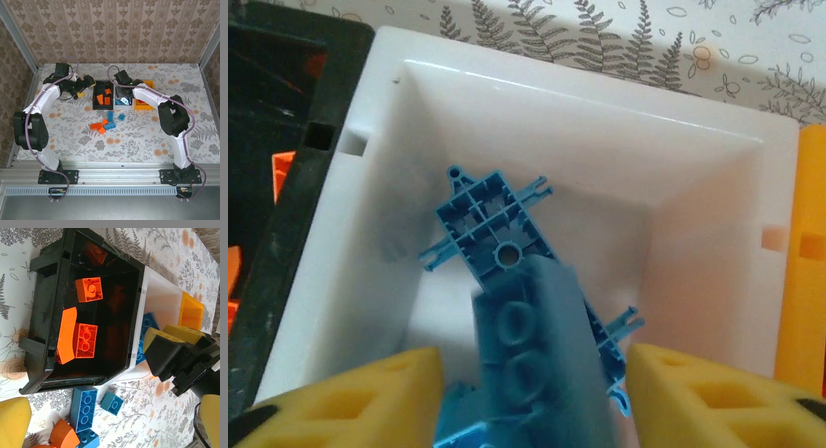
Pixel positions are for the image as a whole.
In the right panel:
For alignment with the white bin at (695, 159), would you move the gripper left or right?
right
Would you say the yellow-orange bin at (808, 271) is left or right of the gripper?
right
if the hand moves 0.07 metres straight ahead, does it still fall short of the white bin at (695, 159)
no
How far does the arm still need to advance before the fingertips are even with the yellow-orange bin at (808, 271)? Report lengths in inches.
around 0.3 inches
